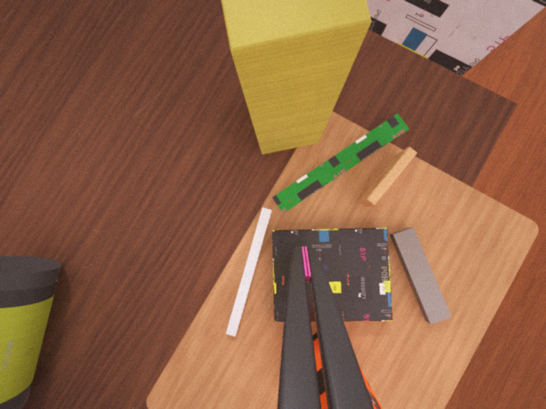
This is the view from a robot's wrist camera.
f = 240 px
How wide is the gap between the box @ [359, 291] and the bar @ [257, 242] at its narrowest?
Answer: 7 millimetres
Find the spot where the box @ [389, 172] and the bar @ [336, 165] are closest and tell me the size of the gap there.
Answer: 15 millimetres
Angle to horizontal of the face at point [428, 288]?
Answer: 0 deg
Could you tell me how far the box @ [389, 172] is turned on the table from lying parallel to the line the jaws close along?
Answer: 53 deg
